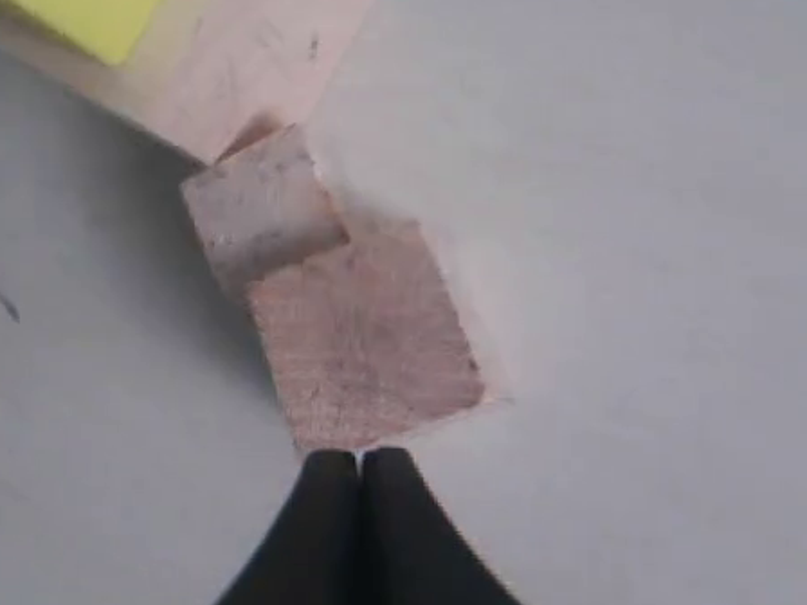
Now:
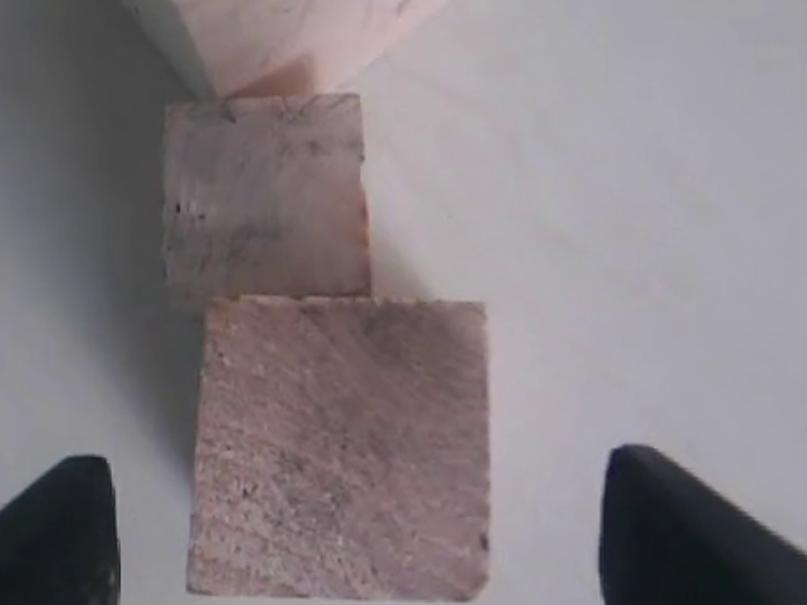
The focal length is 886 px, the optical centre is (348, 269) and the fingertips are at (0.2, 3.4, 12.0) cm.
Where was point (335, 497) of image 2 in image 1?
[368, 374]
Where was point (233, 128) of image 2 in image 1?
[225, 181]
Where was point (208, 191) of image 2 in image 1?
[225, 225]
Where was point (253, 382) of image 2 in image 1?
[292, 327]
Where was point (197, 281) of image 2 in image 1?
[239, 281]
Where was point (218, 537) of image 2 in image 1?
[307, 426]
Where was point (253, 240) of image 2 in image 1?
[264, 242]
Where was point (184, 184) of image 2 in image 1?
[210, 228]
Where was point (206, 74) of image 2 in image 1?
[191, 154]
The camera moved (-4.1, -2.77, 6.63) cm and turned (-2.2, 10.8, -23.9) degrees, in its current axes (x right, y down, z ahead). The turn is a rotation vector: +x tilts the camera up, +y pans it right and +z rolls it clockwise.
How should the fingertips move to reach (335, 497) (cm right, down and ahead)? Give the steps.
In image 1: (368, 374)
Lens distortion: small
Corrected for the turn = (368, 374) rotated by (2.2, -10.8, 23.9) degrees = (167, 306)
Shift in y = 306 - 497 = -191 px
Pixels from centre = 306 - 269 = 37 px
Depth = (focal length × move down - pixels from centre × move ahead) / shift = (886 × (-2.77) - 37 × 6.63) / (-191) = (-2454.22 - 245.31) / (-191) = -2699.53 / (-191) = 14.1 cm
Right of the camera = (x - centre x) × depth / focal length = (335 - 348) × 14.1 / 886 = -0.2 cm
Down from the camera = (y - centre y) × depth / focal length = (497 - 269) × 14.1 / 886 = 3.6 cm
From the fingertips = (right, down, depth) - fingertips = (-0.2, 3.6, 14.1) - (0.2, 3.4, 12.0) = (-0.4, 0.2, 2.1) cm
If I closed now, would that point be between the fingertips? no
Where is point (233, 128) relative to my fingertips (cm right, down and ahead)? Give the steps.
In image 1: (225, 181)
Lens distortion: small
Corrected for the turn = (225, 181) rotated by (2.2, -10.8, 23.9) degrees = (109, 63)
Shift in x = 109 - 233 = -124 px
Pixels from centre = 109 - 348 = -239 px
Depth = (focal length × move right - pixels from centre × move ahead) / shift = (886 × (-4.1) - (-239) × 6.63) / (-124) = (-3632.6 - (-1584.57)) / (-124) = -2048.03 / (-124) = 16.5 cm
Right of the camera = (x - centre x) × depth / focal length = (233 - 348) × 16.5 / 886 = -2.1 cm
Down from the camera = (y - centre y) × depth / focal length = (128 - 269) × 16.5 / 886 = -2.6 cm
From the fingertips = (right, down, depth) - fingertips = (-2.1, -2.6, 16.5) - (0.2, 3.4, 12.0) = (-2.3, -6.0, 4.5) cm
If I closed now, would that point be between the fingertips? no
